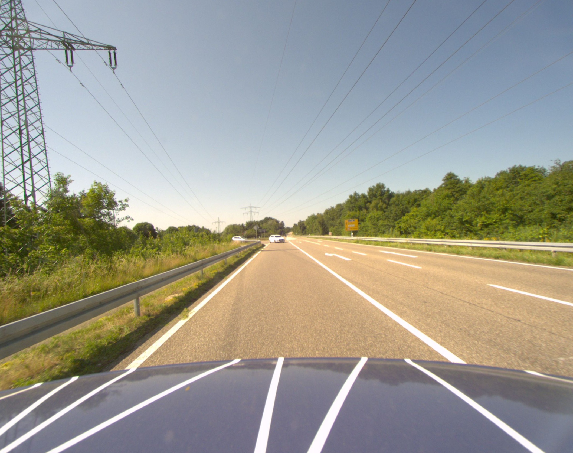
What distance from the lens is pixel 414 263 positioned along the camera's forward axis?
12.1 meters

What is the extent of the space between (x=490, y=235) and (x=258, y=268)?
22501mm

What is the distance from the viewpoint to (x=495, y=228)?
22795 mm

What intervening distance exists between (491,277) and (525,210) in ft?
150

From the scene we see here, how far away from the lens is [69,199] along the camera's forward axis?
16.7 meters

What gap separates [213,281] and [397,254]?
12890mm

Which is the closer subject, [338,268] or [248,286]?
[248,286]

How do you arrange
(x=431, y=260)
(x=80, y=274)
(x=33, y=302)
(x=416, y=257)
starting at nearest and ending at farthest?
1. (x=33, y=302)
2. (x=80, y=274)
3. (x=431, y=260)
4. (x=416, y=257)

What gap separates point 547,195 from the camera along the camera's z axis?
37.5m

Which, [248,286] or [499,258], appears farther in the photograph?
[499,258]

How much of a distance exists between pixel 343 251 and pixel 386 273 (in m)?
12.0

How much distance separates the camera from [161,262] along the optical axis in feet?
46.2

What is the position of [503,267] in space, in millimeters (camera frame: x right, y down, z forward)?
(8692, 1648, 10041)

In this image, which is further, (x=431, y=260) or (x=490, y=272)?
(x=431, y=260)

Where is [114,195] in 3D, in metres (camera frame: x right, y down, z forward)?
(-13.48, -2.39, 19.06)

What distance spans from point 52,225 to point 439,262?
2335 centimetres

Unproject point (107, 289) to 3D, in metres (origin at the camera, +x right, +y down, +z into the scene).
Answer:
(-6.28, 2.19, 8.41)

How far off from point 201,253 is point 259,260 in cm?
620

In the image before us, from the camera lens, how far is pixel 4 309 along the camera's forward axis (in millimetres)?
5311

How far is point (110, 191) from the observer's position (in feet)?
63.8

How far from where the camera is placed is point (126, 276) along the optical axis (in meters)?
10.2

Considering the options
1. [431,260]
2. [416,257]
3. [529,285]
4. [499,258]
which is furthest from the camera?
[416,257]

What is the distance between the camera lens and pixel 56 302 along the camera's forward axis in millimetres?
6605
